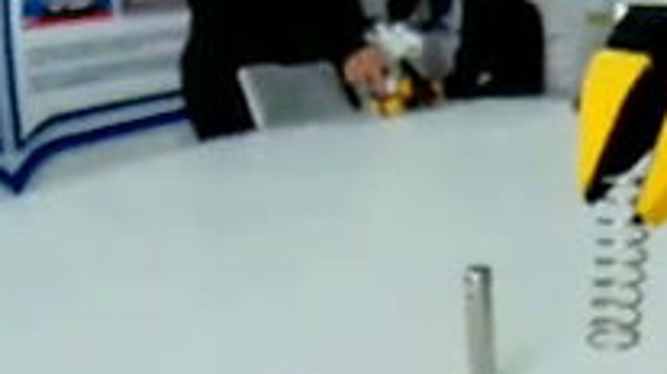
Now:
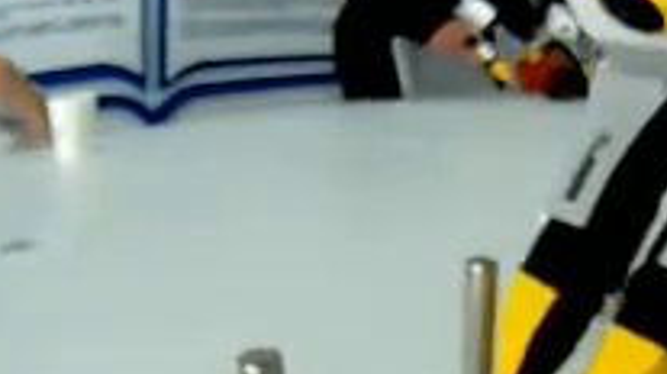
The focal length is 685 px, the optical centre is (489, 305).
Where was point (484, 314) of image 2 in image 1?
moved
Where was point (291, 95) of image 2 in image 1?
[145, 140]
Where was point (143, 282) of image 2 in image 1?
out of view
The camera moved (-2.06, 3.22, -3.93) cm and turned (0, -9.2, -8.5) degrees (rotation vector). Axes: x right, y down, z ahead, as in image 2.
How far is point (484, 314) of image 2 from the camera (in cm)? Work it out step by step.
Same point in image 1: it moved, so can't triangulate
Depth by eye ~ 23.7 cm
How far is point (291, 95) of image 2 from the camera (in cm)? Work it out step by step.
Same point in image 1: (145, 140)
Lens distortion: too large to triangulate
Depth by eye ~ 253.2 cm
